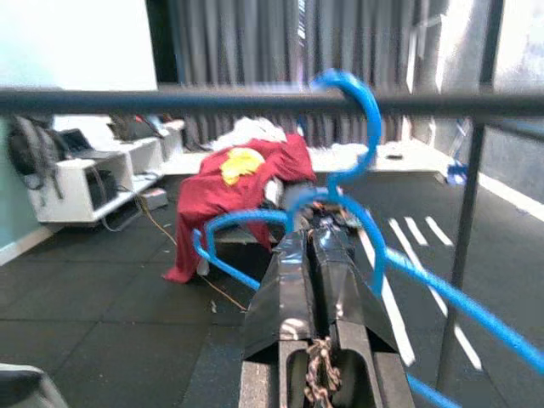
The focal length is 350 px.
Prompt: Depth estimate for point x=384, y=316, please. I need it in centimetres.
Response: 7.4 centimetres

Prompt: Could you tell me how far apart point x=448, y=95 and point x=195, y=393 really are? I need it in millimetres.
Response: 1058 millimetres

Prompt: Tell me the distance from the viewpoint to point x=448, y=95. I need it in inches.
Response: 7.5 inches

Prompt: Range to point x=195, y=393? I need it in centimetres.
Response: 99.0 centimetres

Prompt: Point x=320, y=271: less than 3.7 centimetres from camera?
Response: nope

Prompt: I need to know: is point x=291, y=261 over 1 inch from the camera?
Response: yep

